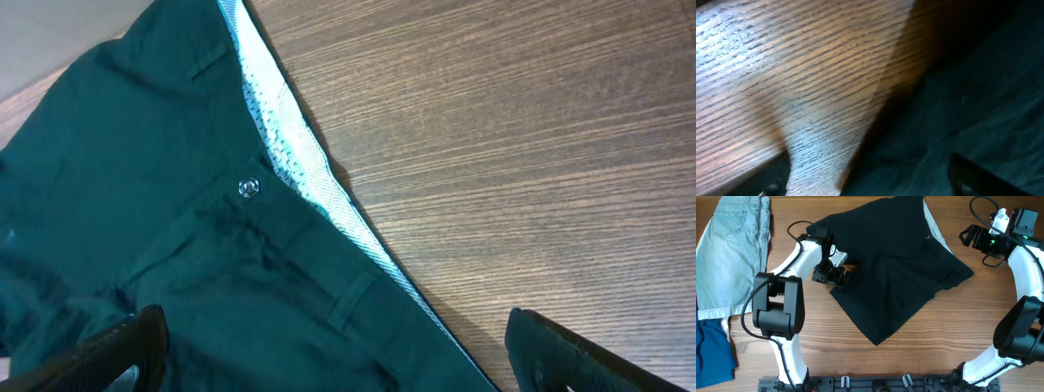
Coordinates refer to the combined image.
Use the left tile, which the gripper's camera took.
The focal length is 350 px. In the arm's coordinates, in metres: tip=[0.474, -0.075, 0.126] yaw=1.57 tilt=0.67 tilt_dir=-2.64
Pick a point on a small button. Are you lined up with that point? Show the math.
Small button: pixel (249, 187)
Spot straight below the gripper: (422, 282)
Offset right in the image ~ -0.134 m
Offset up in the image ~ 0.067 m
Image right, in the arm's axes = (cos(yaw), sin(yaw)) = (cos(1.57), sin(1.57)) = (0.001, 1.000)
Image up, in the arm's axes = (-sin(yaw), cos(yaw)) = (-1.000, 0.001)
Move = offset right * image right + offset up * image up = -0.134 * (0.001, 1.000) + 0.067 * (-1.000, 0.001) = (-0.067, -0.134) m
Target = tip + move = (0.474, -0.075) + (-0.067, -0.134) = (0.407, -0.209) m
Distance to move = sqrt((-0.067)**2 + (-0.134)**2) = 0.150 m
Lined up (within 0.02 m)? 0.150 >= 0.02, so no
